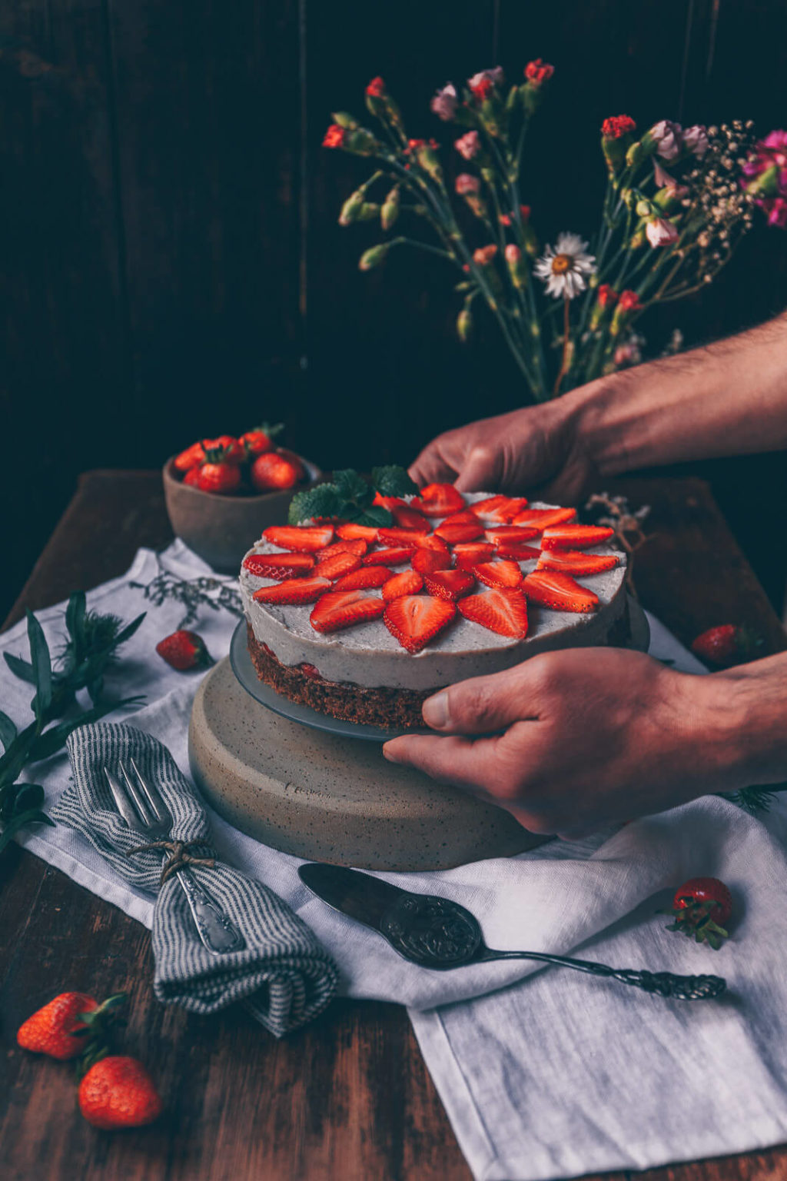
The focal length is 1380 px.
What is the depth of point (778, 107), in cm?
123.4
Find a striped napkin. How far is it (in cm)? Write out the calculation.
Pixel: (250, 906)
Edge pixels: (71, 736), (300, 1024)
Size in the image = √((300 − 71)² + (1024 − 736)²) = 368 px
Actual size ≈ 18.0 cm
Depth = focal length × actual size ÷ size in the image = 1380 × 18.0 ÷ 368 = 67.5 cm
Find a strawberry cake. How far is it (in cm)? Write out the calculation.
Pixel: (425, 601)
Edge pixels: (248, 630), (623, 566)
Size in the image = √((623 − 248)² + (630 − 566)²) = 380 px
Actual size ≈ 21.8 cm
Depth = focal length × actual size ÷ size in the image = 1380 × 21.8 ÷ 380 = 79.2 cm
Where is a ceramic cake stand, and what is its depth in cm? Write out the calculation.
Pixel: (330, 782)
Edge pixels: (189, 725), (525, 849)
Size in the image = √((525 − 189)² + (849 − 725)²) = 358 px
Actual size ≈ 19.8 cm
Depth = focal length × actual size ÷ size in the image = 1380 × 19.8 ÷ 358 = 76.3 cm
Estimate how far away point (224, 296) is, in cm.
131.8
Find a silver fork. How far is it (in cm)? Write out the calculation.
Pixel: (158, 826)
Edge pixels: (118, 764), (231, 951)
Size in the image = √((231 − 118)² + (951 − 764)²) = 218 px
Actual size ≈ 11.8 cm
Depth = focal length × actual size ÷ size in the image = 1380 × 11.8 ÷ 218 = 74.7 cm
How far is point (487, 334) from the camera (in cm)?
133.3
